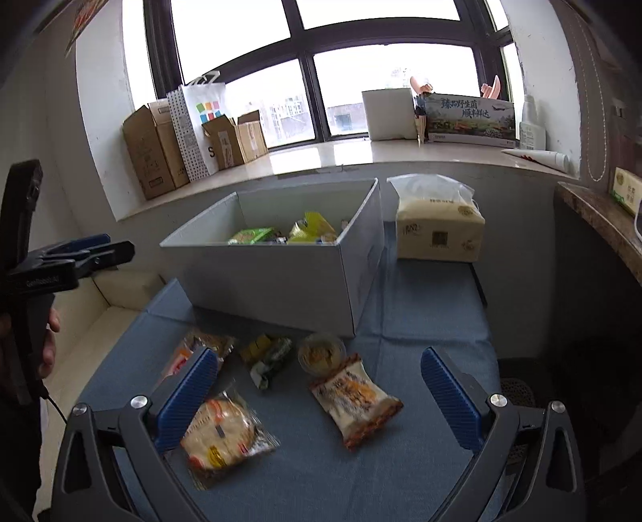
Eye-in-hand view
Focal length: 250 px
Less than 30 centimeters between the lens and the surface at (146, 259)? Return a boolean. false
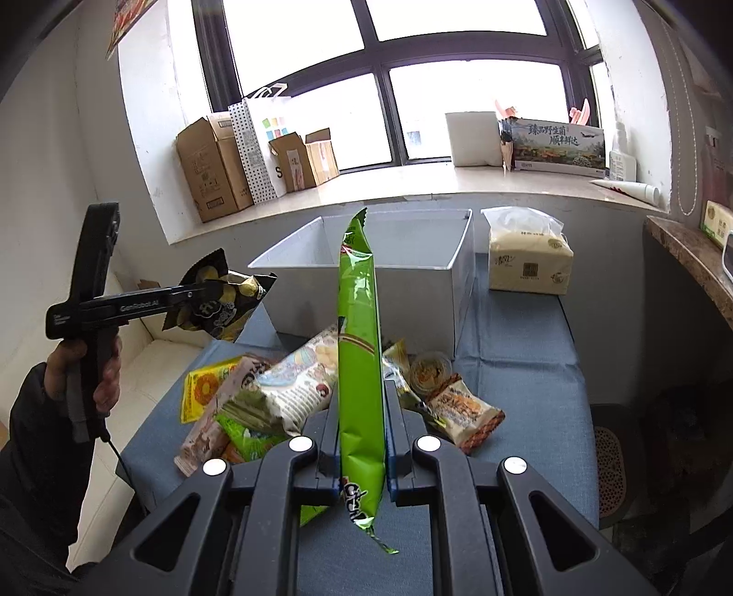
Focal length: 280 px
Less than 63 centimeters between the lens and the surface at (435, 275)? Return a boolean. true
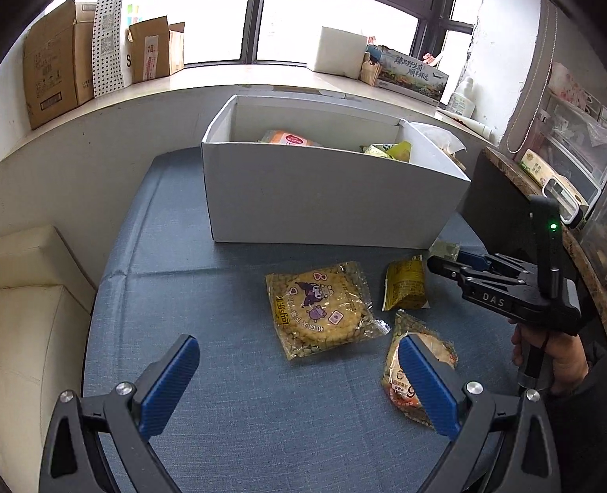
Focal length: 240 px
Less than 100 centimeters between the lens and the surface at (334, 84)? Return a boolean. true
